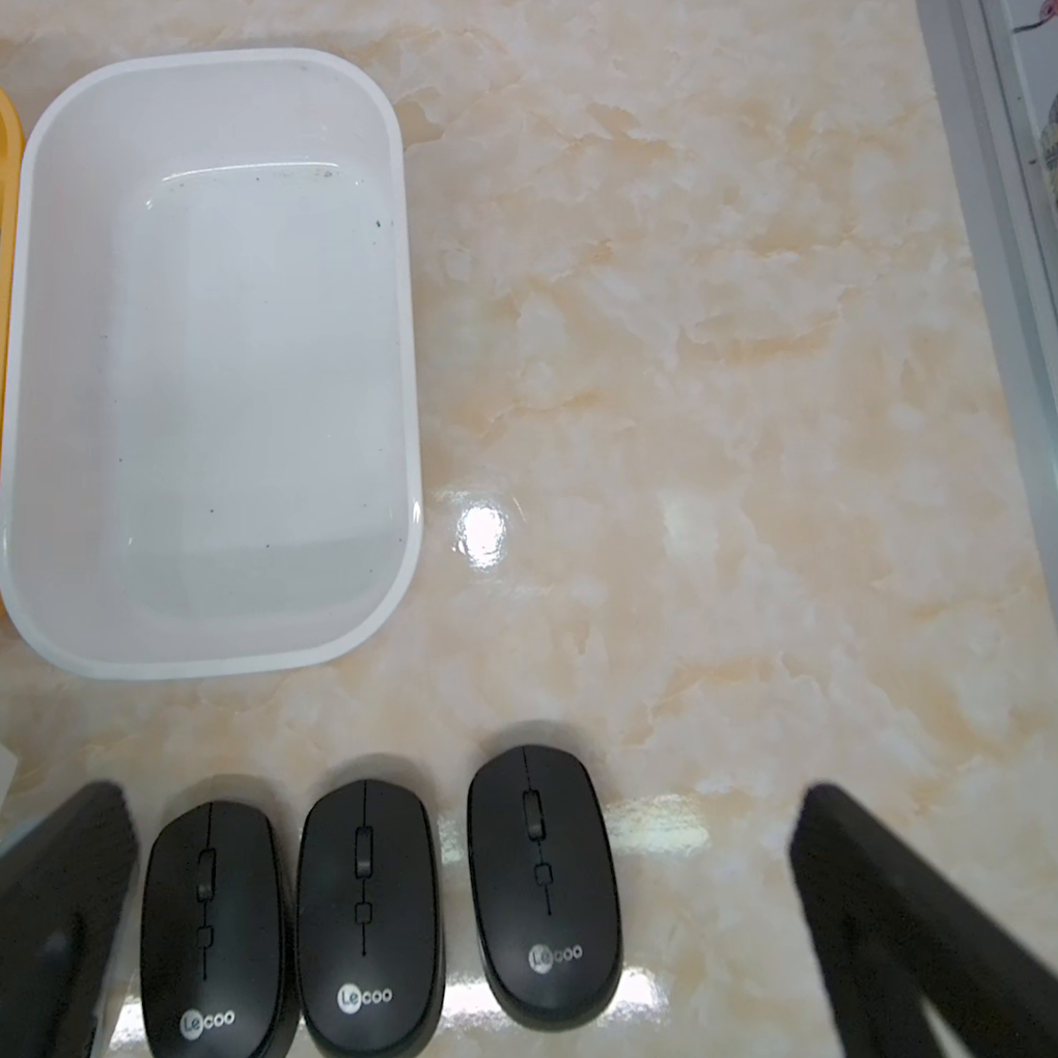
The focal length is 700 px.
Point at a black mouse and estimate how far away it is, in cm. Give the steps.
Position in the image: (218, 970)
Endpoints: (141, 945), (290, 938)
Size in the image = sqrt((290 - 141)^2 + (945 - 938)^2) = 149 px
Physical size: about 5.8 cm
Distance = focal length * physical size / size in the image = 700 * 5.8 / 149 = 27.2 cm
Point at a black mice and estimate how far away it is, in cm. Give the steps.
Position in the image: (370, 914)
Endpoints: (297, 928), (439, 921)
Size in the image = sqrt((439 - 297)^2 + (928 - 921)^2) = 142 px
Physical size: about 5.6 cm
Distance = focal length * physical size / size in the image = 700 * 5.6 / 142 = 27.6 cm
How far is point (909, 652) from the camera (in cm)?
31.7
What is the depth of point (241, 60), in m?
0.308
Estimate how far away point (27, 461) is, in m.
0.280
